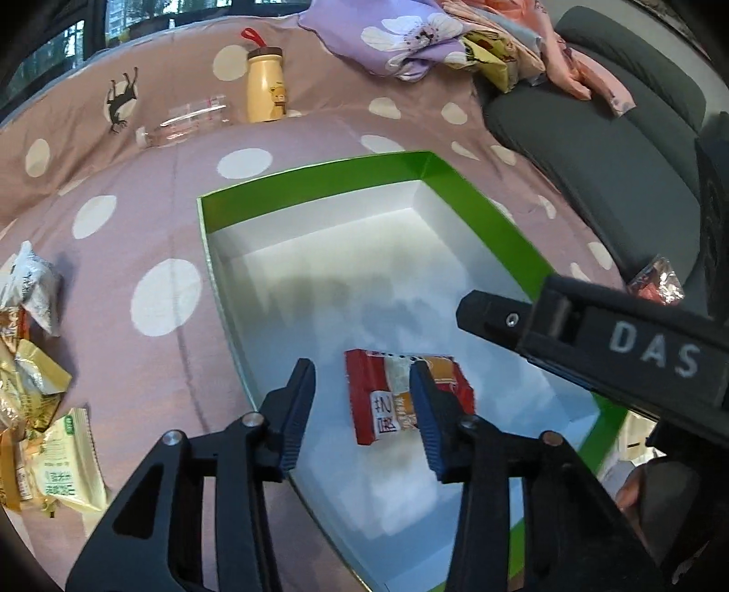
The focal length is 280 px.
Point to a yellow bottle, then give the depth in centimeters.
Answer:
(265,86), 32.6 centimeters

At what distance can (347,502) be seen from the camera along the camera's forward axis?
0.435 ft

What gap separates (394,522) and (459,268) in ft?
0.71

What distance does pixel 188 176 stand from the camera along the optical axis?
0.845 ft

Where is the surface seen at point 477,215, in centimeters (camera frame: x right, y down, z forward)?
(9.4, -7.0, 21.4)

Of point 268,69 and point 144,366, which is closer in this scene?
point 144,366

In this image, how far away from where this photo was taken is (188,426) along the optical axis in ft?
0.45

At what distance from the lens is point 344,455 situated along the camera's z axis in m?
0.15

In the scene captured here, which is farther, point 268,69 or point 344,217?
point 268,69

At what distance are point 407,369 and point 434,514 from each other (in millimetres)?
102

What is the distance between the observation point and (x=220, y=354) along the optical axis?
0.17 m

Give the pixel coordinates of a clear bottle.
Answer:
(187, 121)

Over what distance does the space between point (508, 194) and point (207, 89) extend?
0.53 m

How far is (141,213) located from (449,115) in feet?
2.08

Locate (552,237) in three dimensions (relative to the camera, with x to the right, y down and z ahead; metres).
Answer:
(0.301, -0.098, 0.370)

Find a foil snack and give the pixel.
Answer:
[656, 284]

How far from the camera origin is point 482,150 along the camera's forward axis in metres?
0.48

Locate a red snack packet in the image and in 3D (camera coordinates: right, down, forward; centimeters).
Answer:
(387, 401), at (1.3, 6.1, 15.6)

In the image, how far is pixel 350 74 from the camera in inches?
15.34

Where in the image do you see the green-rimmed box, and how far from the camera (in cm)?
(318, 181), 19.4 cm

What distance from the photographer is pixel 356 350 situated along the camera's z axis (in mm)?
176

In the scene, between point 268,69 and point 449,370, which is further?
point 268,69
